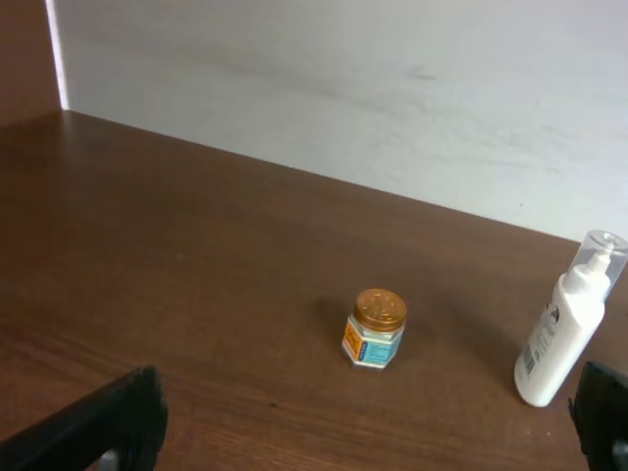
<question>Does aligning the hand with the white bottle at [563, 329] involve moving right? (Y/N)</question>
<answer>Y</answer>
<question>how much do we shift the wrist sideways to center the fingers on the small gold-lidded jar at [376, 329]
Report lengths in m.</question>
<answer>0.001 meters right</answer>
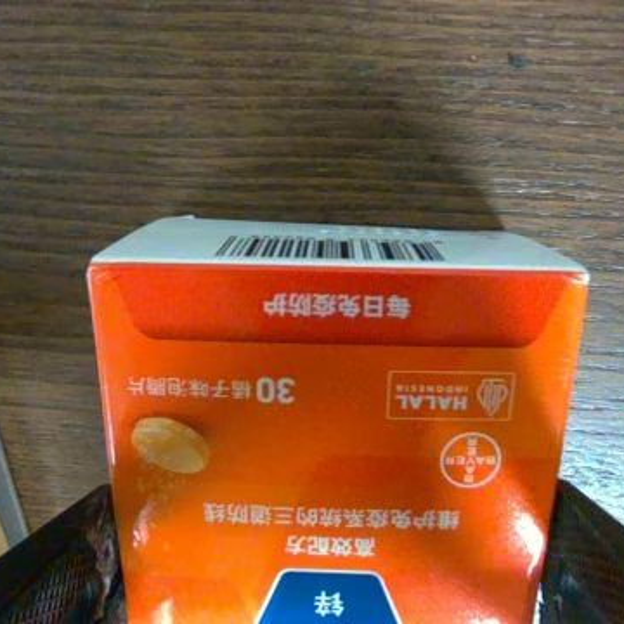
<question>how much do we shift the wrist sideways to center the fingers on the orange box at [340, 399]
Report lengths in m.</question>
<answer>0.005 meters right</answer>
